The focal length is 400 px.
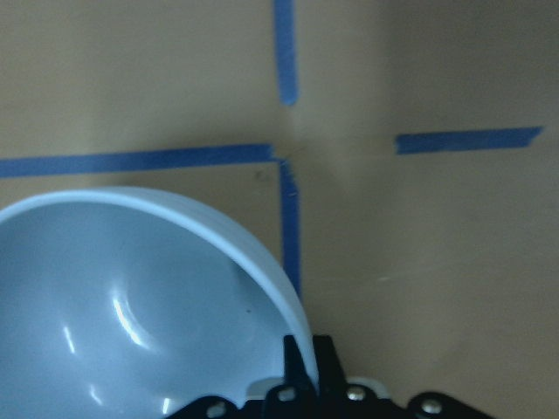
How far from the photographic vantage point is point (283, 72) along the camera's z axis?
0.661 feet

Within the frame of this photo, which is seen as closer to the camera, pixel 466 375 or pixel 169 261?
pixel 169 261

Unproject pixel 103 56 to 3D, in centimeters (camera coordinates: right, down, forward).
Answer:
(-9.0, -7.6, 20.1)

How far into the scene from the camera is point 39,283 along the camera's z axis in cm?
15.6

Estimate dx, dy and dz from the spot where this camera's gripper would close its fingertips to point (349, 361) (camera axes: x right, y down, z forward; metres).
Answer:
(0.028, 0.033, 0.081)

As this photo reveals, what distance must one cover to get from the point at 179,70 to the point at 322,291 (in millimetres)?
141

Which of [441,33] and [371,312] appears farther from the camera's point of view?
[371,312]

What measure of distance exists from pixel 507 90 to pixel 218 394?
0.672ft

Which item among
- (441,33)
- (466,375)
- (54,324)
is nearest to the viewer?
(54,324)

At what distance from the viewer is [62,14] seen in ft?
0.644

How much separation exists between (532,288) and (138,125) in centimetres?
23.4

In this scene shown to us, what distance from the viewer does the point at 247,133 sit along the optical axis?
0.209 meters

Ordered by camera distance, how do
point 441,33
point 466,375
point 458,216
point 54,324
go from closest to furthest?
point 54,324 < point 441,33 < point 458,216 < point 466,375

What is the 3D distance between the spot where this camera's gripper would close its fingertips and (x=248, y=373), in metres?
0.045

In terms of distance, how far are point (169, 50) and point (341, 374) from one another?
0.167 metres

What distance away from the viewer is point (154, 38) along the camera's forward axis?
0.199 meters

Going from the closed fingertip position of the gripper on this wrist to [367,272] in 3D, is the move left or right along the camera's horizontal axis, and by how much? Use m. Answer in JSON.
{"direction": "right", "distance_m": 0.035}

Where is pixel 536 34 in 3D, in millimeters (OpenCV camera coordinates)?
(123, -85, 195)

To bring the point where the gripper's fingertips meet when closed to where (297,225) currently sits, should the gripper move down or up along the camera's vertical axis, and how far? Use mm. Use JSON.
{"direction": "up", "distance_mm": 49}

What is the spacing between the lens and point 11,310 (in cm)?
15.0

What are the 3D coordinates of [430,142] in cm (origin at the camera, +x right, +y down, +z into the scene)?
(7.6, -3.4, 20.9)

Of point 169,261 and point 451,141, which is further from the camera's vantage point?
point 451,141

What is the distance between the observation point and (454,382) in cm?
24.4

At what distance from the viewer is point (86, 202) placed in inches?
5.74

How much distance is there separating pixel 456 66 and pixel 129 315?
0.646 feet

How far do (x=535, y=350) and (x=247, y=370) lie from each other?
173mm

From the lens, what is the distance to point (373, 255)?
0.224 meters
